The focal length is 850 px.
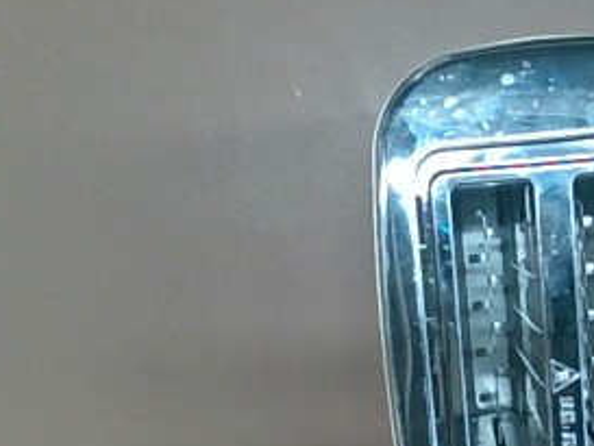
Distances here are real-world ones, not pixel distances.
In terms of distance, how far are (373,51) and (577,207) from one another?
222 mm

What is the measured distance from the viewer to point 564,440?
0.35 meters

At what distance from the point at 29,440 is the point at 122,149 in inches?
7.98

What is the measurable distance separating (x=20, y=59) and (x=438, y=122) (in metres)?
0.33

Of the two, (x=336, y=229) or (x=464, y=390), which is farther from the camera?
(x=336, y=229)

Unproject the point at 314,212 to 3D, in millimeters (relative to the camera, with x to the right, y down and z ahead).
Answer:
(12, -6, 549)

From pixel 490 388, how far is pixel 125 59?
308 mm

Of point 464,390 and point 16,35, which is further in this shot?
point 16,35

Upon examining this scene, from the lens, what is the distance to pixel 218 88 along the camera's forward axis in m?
0.56

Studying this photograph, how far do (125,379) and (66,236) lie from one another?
0.328 ft

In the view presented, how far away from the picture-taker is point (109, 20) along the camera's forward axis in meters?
0.57

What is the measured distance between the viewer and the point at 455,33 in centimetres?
53.5

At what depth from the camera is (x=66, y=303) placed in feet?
1.89

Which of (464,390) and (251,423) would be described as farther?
(251,423)

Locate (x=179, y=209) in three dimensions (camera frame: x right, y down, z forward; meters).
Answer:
(-0.073, -0.007, 0.563)

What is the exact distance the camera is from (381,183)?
0.36 m

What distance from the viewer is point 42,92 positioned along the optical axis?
577mm

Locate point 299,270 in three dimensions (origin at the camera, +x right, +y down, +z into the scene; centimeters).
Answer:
(0.2, 3.1, 55.1)

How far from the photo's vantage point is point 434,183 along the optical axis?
359 mm

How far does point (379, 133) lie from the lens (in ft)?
1.21

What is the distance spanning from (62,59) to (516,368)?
1.132 ft
